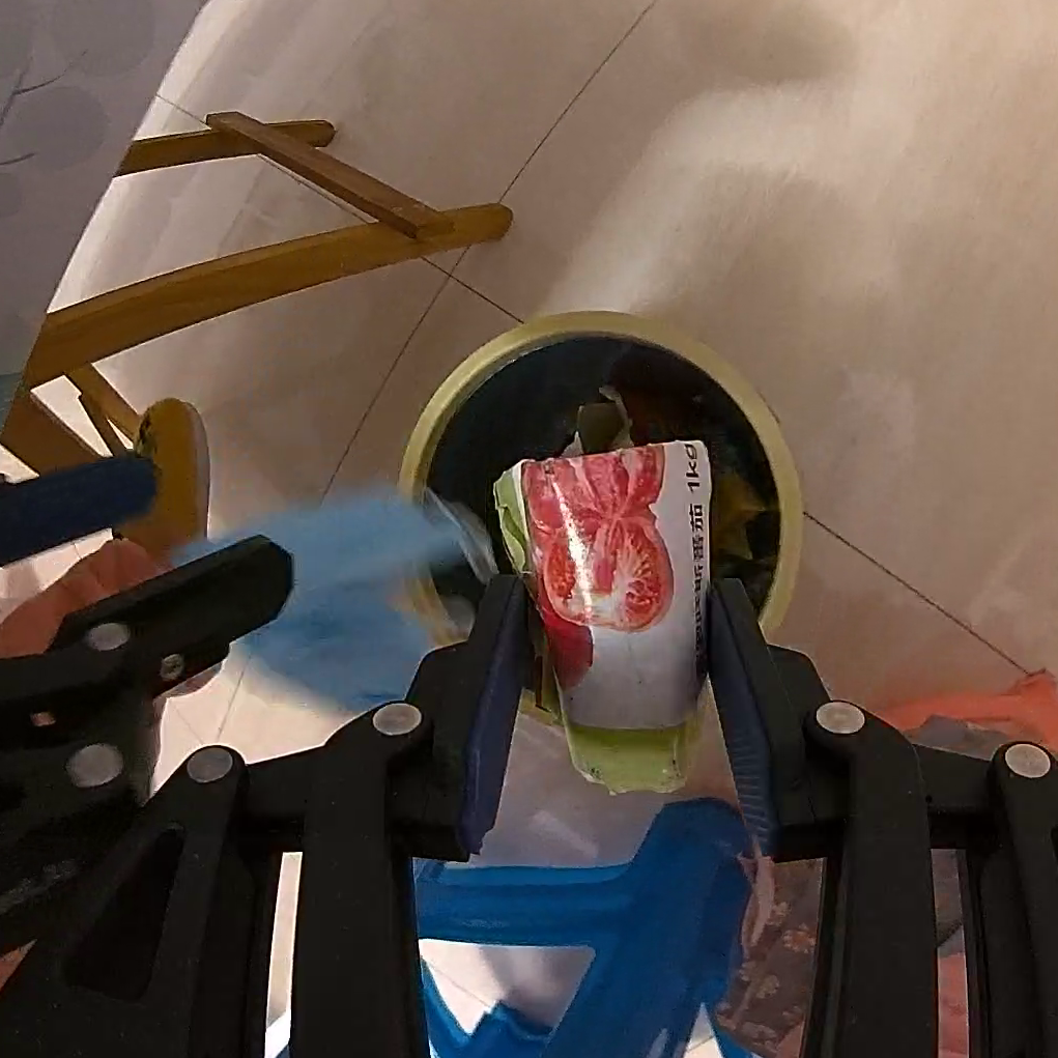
Tell me the width of the tomato-print package in the real world.
A) 5 centimeters B) 3 centimeters
B) 3 centimeters

